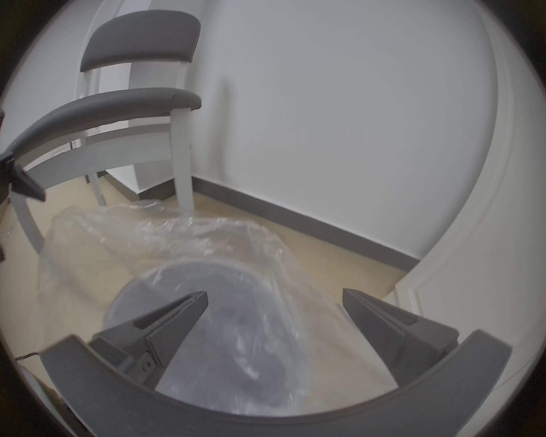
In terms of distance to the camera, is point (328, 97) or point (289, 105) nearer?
point (328, 97)

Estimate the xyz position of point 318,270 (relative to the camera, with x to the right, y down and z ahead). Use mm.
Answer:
(163, 187, 502)

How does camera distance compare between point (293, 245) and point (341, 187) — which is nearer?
point (341, 187)

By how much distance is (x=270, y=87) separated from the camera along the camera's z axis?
1.331ft

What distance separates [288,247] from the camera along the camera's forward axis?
1.871 feet

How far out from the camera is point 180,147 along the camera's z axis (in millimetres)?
172

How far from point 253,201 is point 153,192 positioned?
487 mm

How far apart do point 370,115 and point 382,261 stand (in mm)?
609

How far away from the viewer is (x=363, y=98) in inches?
13.02

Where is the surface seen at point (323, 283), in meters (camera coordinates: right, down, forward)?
(0.169, 0.218, 0.456)

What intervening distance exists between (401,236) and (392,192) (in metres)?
0.208

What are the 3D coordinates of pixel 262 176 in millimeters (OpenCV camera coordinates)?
(-45, -172, 591)

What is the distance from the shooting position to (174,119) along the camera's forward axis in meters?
0.142

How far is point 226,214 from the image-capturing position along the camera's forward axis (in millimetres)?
657

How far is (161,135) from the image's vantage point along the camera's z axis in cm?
14.7

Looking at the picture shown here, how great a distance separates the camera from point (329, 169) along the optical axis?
0.488 meters

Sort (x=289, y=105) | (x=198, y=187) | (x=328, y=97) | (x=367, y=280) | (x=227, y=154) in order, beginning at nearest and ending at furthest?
1. (x=328, y=97)
2. (x=289, y=105)
3. (x=367, y=280)
4. (x=227, y=154)
5. (x=198, y=187)

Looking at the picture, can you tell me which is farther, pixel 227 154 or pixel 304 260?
pixel 227 154

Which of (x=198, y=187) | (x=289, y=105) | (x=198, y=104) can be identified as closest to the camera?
(x=198, y=104)

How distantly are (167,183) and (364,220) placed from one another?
92.2 cm

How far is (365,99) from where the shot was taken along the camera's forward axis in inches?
12.95

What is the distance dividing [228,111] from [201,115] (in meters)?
0.151

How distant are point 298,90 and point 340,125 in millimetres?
181
